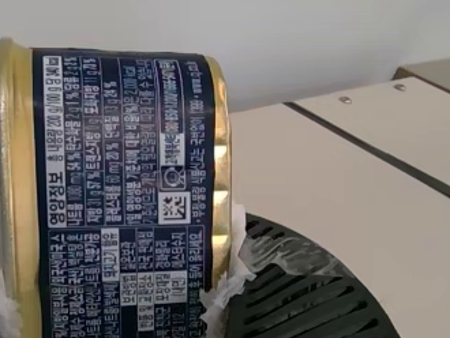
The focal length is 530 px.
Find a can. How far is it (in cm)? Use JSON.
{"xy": [115, 138], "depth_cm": 10.3}
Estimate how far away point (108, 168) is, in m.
0.10
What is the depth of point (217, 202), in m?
0.11
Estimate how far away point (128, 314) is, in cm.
10.8
